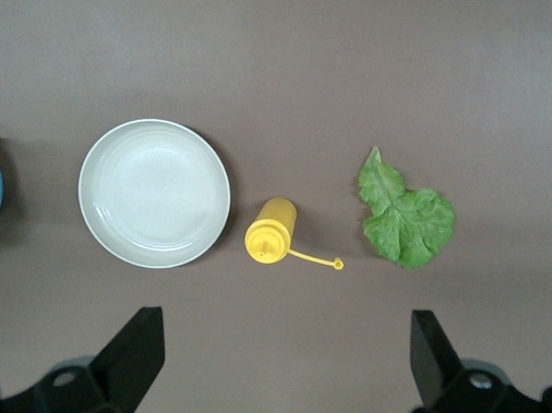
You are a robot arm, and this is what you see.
**Could you estimate how far the green lettuce leaf at (406, 219) is from the camera? Report lengths in inches. Tell me briefly.**
I'd estimate 22.1 in.

**Could you estimate how far the yellow squeeze bottle at (273, 230) is from the camera? Report lengths in inches. Tell me briefly.**
I'd estimate 16.8 in.

**Could you estimate how far the cream-white plate at (153, 192) is from the camera? Report lengths in inches. Tell me briefly.**
I'd estimate 22.4 in.

**Grasp planning: width of the cream-white plate at (153, 192)? Report lengths in inches. Tell me briefly.**
I'd say 7.9 in.

**The green lettuce leaf at (406, 219) and the cream-white plate at (153, 192): distance? Report lengths in inches. Tell me briefly.**
About 13.5 in.

